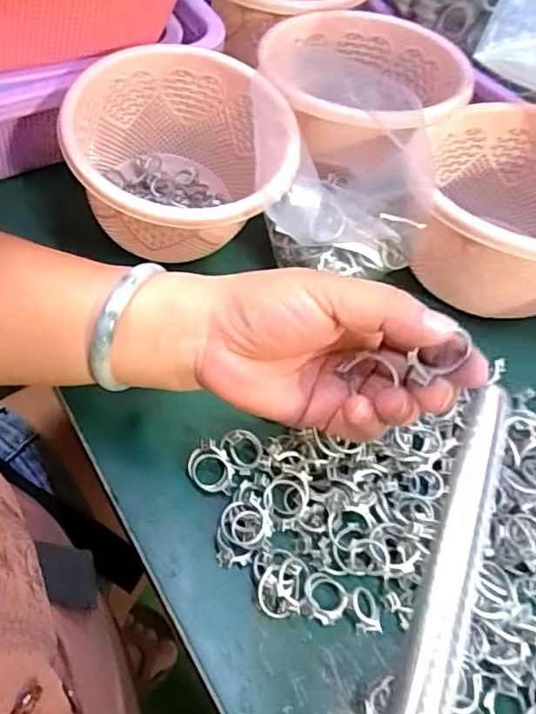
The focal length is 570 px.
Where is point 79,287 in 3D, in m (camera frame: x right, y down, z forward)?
(-0.097, -0.035, 0.264)

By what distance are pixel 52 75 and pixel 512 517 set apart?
1.264 feet

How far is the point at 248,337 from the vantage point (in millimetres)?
250

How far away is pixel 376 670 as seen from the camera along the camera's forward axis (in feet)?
0.969

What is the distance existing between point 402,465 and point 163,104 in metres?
0.297

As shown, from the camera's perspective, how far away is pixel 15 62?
0.345 m

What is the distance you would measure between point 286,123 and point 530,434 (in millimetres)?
232

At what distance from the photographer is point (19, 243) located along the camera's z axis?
284 millimetres

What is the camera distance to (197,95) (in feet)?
1.328

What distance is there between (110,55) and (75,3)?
38mm

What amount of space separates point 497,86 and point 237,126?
0.195 meters

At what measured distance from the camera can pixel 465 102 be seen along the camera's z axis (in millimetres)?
416

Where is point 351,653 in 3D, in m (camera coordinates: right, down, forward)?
(0.033, 0.143, 0.297)

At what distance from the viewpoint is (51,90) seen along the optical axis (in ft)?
1.145

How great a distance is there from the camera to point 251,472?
12.99 inches

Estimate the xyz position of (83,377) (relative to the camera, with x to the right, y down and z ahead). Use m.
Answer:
(-0.100, 0.010, 0.281)

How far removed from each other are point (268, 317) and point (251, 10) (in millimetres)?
357

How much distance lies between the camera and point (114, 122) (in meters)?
0.391
